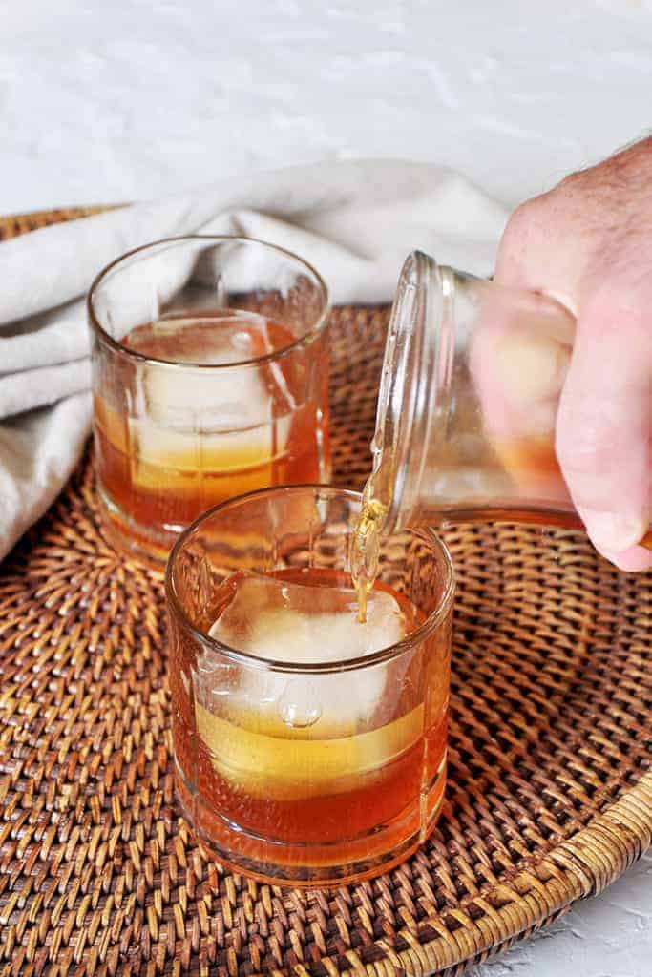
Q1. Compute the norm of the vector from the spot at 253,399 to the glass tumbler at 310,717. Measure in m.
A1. Approx. 0.178 metres.

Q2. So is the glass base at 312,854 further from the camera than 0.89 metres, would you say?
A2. No.

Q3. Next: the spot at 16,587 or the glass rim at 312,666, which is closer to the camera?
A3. The glass rim at 312,666.

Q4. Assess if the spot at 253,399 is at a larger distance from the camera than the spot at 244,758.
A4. Yes.

